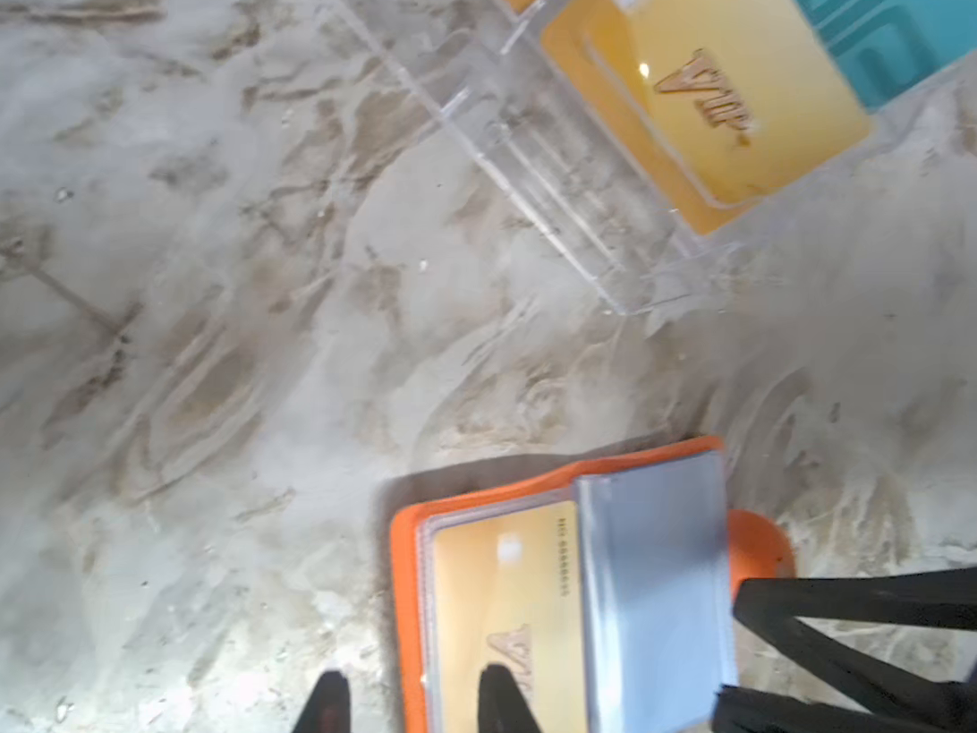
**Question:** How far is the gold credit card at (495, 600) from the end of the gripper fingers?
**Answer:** ~10.5 cm

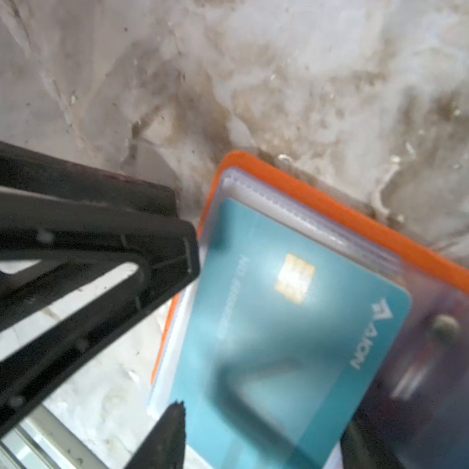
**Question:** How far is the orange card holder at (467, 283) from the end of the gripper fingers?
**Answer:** ~6.6 cm

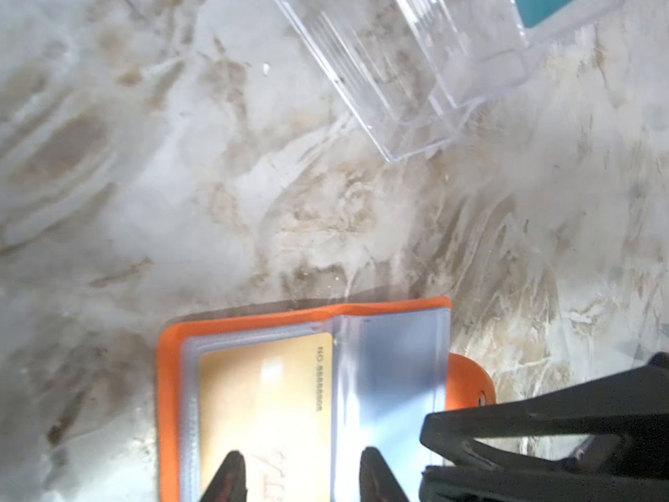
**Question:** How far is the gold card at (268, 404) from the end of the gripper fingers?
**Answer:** ~4.0 cm

